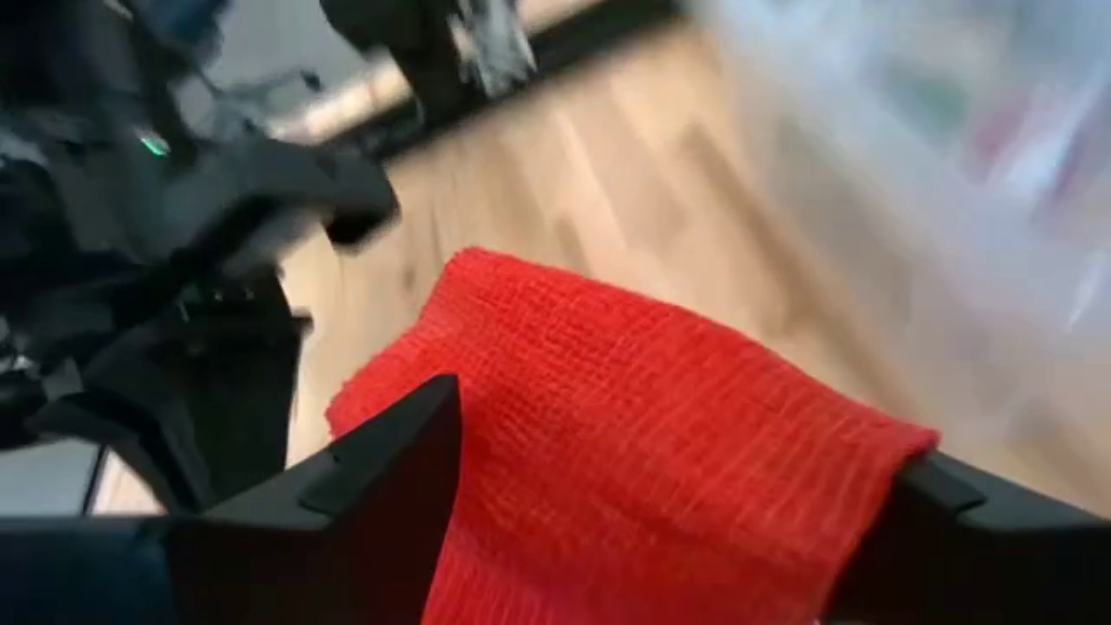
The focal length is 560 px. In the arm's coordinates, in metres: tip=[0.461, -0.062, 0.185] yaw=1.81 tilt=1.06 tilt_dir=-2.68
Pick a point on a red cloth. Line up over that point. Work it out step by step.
Red cloth: at (677, 478)
Spot straight below the gripper: (607, 403)
Error right in the image ~ 0.013 m
Error up in the image ~ -0.021 m
Image right, in the arm's axes = (cos(yaw), sin(yaw)) = (cos(1.81), sin(1.81)) = (-0.237, 0.972)
Image up, in the arm's axes = (-sin(yaw), cos(yaw)) = (-0.972, -0.237)
Move = error right * image right + error up * image up = 0.013 * (-0.237, 0.972) + (-0.021) * (-0.972, -0.237) = (0.017, 0.018) m
Target = tip + move = (0.461, -0.062) + (0.017, 0.018) = (0.478, -0.044) m
Length of the move = sqrt(0.017**2 + 0.018**2) = 0.025 m
Lined up before moving (within 0.02 m)? 0.025 >= 0.02, so no
